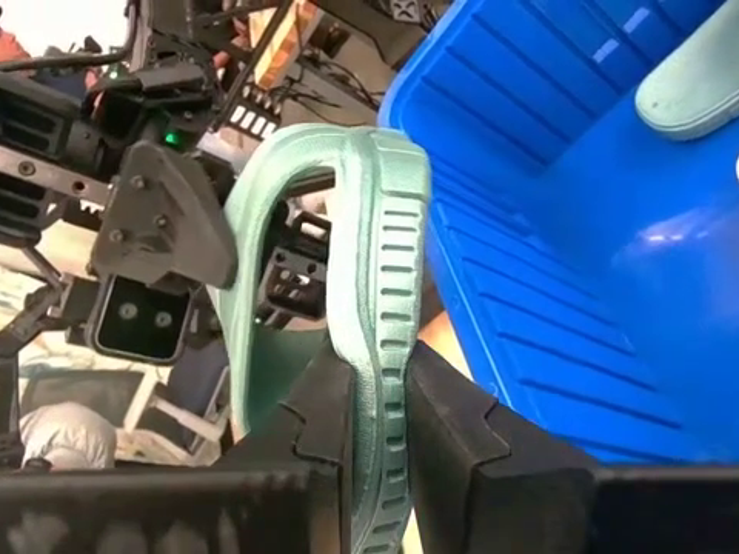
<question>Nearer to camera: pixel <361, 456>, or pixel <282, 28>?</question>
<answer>Pixel <361, 456>.</answer>
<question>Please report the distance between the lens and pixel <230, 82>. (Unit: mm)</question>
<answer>1822 mm.</answer>
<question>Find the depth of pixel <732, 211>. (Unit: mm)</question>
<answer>403 mm.</answer>
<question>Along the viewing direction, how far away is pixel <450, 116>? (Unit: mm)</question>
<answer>488 mm.</answer>
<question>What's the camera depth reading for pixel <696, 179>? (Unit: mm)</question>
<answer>433 mm.</answer>
